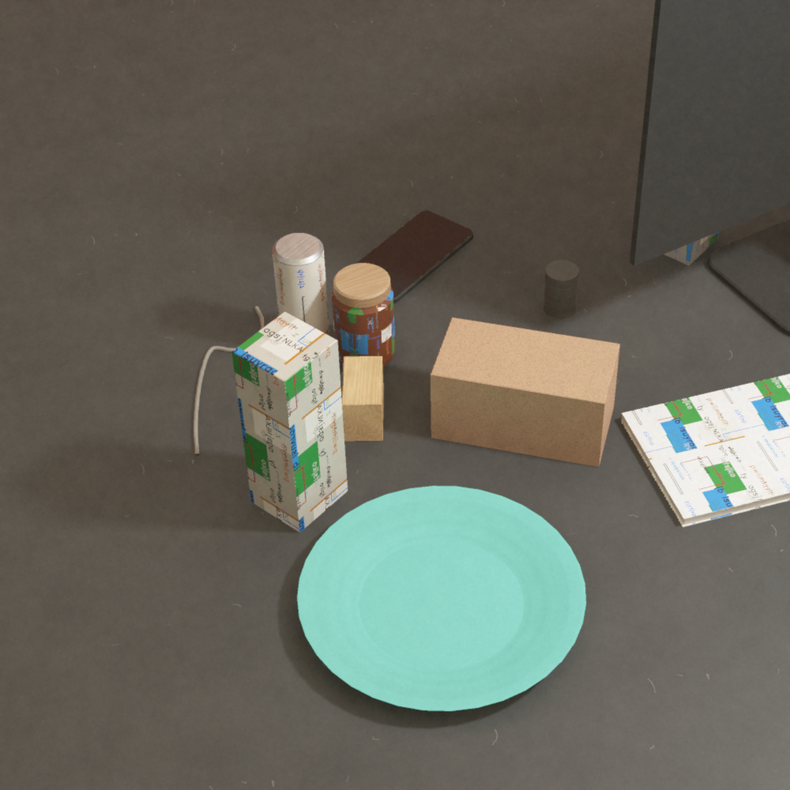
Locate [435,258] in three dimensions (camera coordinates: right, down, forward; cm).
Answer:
(4.7, -15.6, 179.7)

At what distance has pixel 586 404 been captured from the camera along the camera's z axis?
1.508m

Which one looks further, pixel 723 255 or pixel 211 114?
pixel 211 114

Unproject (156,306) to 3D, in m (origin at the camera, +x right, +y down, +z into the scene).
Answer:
(-0.268, -0.099, 1.760)

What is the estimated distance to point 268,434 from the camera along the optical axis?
1442 millimetres

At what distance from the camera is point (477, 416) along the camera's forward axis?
1558mm

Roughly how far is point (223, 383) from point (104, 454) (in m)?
0.153

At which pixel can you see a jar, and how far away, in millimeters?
[363,312], 1610 millimeters

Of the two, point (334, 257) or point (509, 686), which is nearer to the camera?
point (509, 686)

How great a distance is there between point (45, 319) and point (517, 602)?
0.653m

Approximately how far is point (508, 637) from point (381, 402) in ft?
0.940

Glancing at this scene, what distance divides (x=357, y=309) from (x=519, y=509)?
277 millimetres

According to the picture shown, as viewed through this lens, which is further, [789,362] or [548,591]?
[789,362]

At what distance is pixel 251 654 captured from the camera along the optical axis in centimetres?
140.4

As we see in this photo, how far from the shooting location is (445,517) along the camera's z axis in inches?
59.18

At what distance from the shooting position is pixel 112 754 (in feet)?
4.367

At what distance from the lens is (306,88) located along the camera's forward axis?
6.825ft

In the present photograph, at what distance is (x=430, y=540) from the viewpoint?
4.893 feet

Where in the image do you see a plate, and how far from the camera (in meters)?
(442, 598), 1.440 meters
